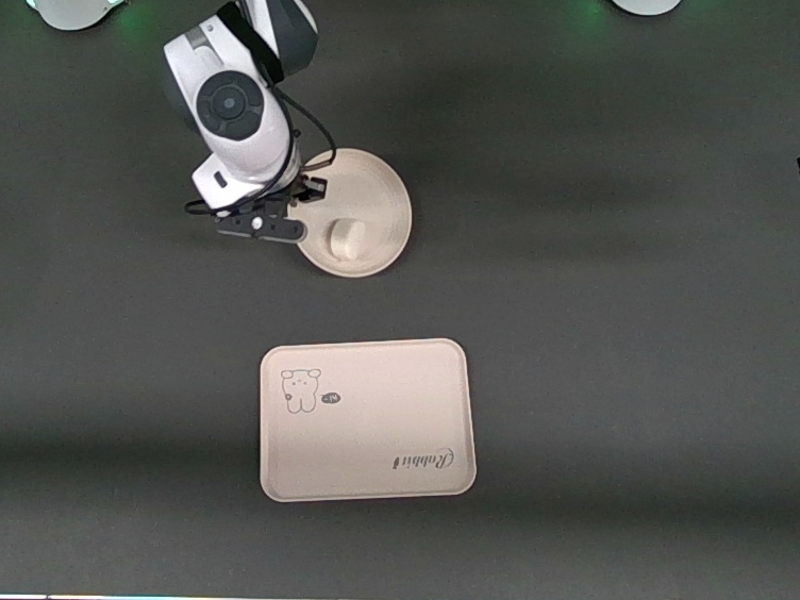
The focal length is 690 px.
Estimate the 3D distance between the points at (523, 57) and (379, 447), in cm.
69.7
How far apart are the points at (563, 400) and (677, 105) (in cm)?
53.8
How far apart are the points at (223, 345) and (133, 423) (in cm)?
17.1
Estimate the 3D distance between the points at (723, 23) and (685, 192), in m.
0.34
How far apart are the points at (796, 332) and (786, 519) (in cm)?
26.3
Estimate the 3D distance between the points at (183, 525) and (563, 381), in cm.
57.9
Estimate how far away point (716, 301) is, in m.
1.04
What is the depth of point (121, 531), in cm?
97.0
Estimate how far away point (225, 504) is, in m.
0.98
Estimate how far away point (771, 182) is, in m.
1.10
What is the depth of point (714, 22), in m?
1.21
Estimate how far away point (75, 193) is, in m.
1.15
